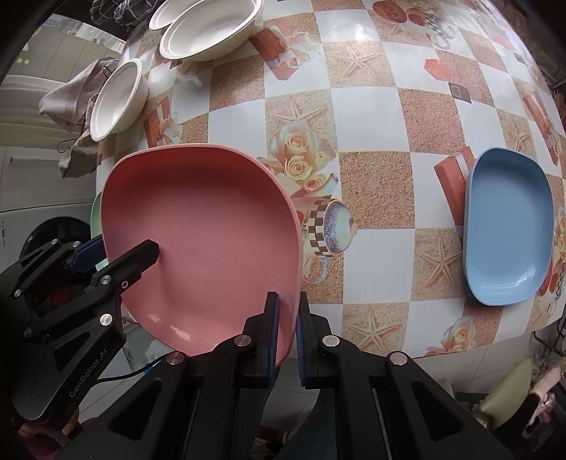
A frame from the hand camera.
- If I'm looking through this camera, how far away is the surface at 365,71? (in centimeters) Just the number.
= 14.7
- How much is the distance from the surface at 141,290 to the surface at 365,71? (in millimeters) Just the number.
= 271
